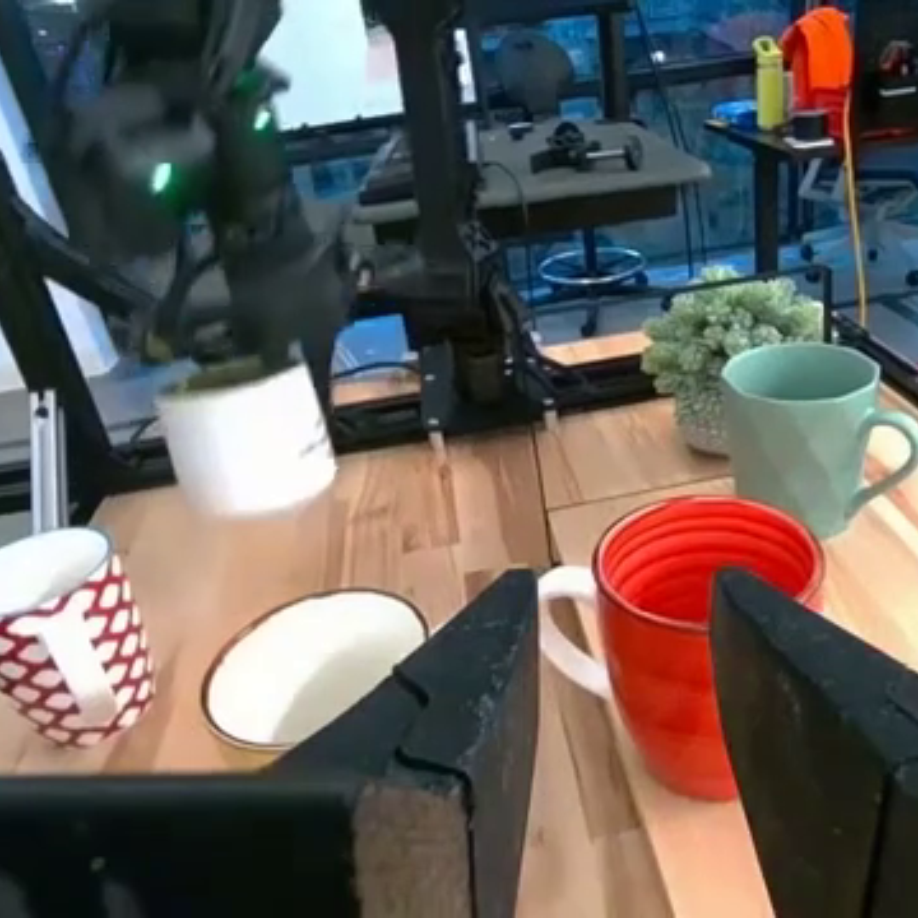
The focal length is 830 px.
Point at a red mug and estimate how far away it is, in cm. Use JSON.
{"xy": [687, 536], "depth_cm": 35.1}
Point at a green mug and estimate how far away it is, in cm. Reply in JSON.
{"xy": [789, 424], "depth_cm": 44.7}
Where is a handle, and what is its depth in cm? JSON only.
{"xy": [569, 582], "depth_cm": 33.7}
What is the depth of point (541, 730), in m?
0.447
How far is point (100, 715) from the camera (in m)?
0.456
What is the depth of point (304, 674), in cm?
36.9
